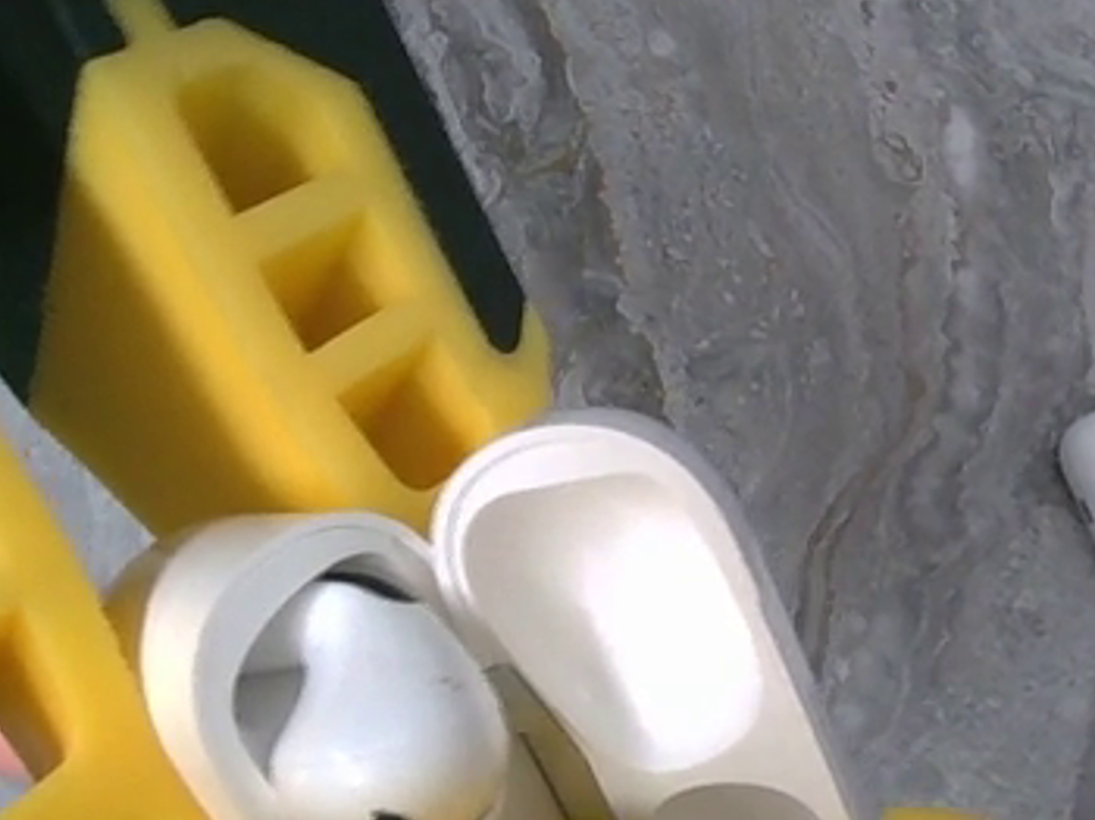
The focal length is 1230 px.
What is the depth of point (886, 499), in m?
0.39
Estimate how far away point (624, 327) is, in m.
0.39
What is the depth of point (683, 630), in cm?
9.1
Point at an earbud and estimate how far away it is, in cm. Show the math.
Position in the image: (389, 765)
Endpoints: (286, 720), (502, 710)
Apparent span = sqrt((502 - 286)^2 + (720 - 710)^2) = 216 px
Physical span: about 1.4 cm
Distance = focal length * physical span / apparent span = 1230 * 1.4 / 216 = 8.0 cm
